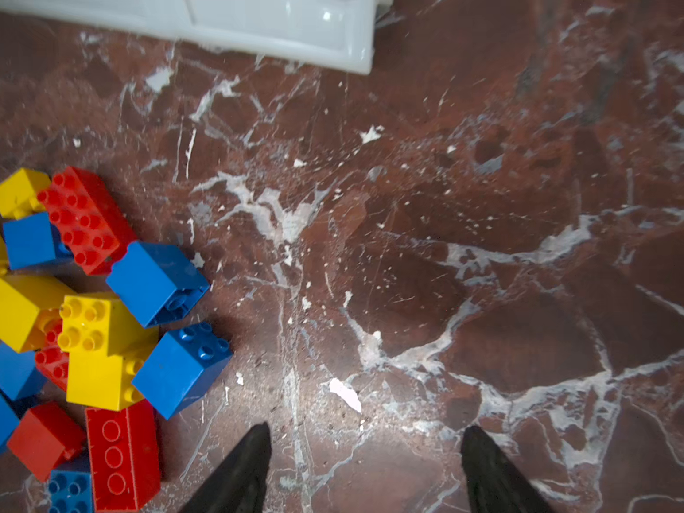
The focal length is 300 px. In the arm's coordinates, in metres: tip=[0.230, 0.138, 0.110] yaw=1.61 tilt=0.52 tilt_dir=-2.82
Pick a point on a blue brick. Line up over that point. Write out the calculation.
Blue brick: pixel (158, 285)
Going straight down, the gripper lands at: (384, 355)
Gap right in the picture ~ -0.131 m
Gap up in the picture ~ 0.043 m
Picture right, in the arm's axes = (cos(yaw), sin(yaw)) = (cos(1.61), sin(1.61)) = (-0.039, 0.999)
Picture up, in the arm's axes = (-sin(yaw), cos(yaw)) = (-0.999, -0.039)
Move = gap right * picture right + gap up * picture up = -0.131 * (-0.039, 0.999) + 0.043 * (-0.999, -0.039) = (-0.038, -0.133) m
New position = tip + move = (0.230, 0.138) + (-0.038, -0.133) = (0.192, 0.005) m
Distance to move = sqrt((-0.038)**2 + (-0.133)**2) = 0.138 m
Lined up to begin with (within 0.02 m)? 0.138 >= 0.02, so no
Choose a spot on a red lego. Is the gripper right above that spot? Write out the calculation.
Red lego: pixel (123, 436)
Going straight down, the gripper lands at: (384, 355)
Gap right in the picture ~ -0.169 m
Gap up in the picture ~ -0.050 m
Picture right, in the arm's axes = (cos(yaw), sin(yaw)) = (cos(1.61), sin(1.61)) = (-0.039, 0.999)
Picture up, in the arm's axes = (-sin(yaw), cos(yaw)) = (-0.999, -0.039)
Move = gap right * picture right + gap up * picture up = -0.169 * (-0.039, 0.999) + (-0.050) * (-0.999, -0.039) = (0.057, -0.167) m
New position = tip + move = (0.230, 0.138) + (0.057, -0.167) = (0.287, -0.029) m
Distance to move = sqrt(0.057**2 + (-0.167)**2) = 0.176 m
Lined up (within 0.02 m)? 0.176 >= 0.02, so no
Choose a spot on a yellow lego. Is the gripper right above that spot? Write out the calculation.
Yellow lego: pixel (14, 194)
Going straight down, the gripper lands at: (384, 355)
Gap right in the picture ~ -0.259 m
Gap up in the picture ~ 0.103 m
Picture right, in the arm's axes = (cos(yaw), sin(yaw)) = (cos(1.61), sin(1.61)) = (-0.039, 0.999)
Picture up, in the arm's axes = (-sin(yaw), cos(yaw)) = (-0.999, -0.039)
Move = gap right * picture right + gap up * picture up = -0.259 * (-0.039, 0.999) + 0.103 * (-0.999, -0.039) = (-0.093, -0.263) m
New position = tip + move = (0.230, 0.138) + (-0.093, -0.263) = (0.137, -0.125) m
Distance to move = sqrt((-0.093)**2 + (-0.263)**2) = 0.279 m
Lined up (within 0.02 m)? 0.279 >= 0.02, so no
